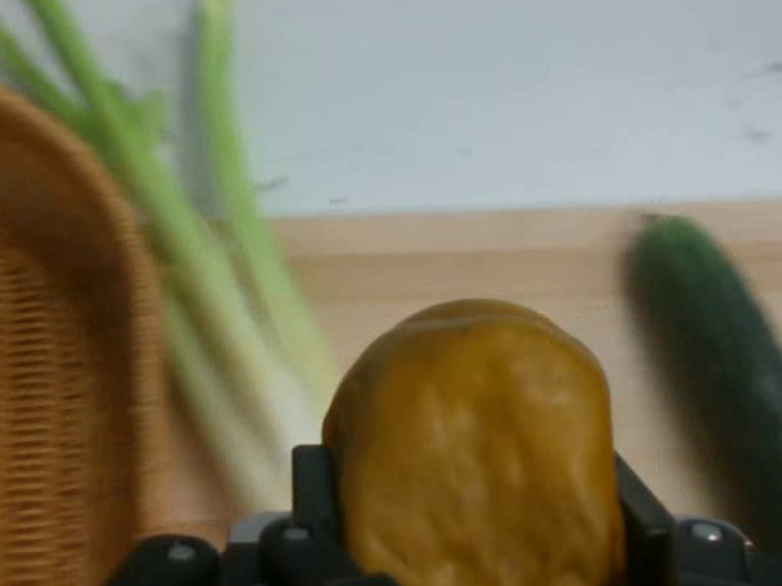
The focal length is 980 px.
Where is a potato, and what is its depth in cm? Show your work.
Pixel: (477, 474)
Edges: (340, 493), (614, 463)
Apparent size = √((614 − 340)² + (493 − 463)²) = 276 px
Actual size ≈ 4.2 cm
Distance from the camera = focal length × actual size ÷ apparent size = 980 × 4.2 ÷ 276 = 14.9 cm
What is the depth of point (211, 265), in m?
0.413
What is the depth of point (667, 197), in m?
0.461
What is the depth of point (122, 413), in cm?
41.3
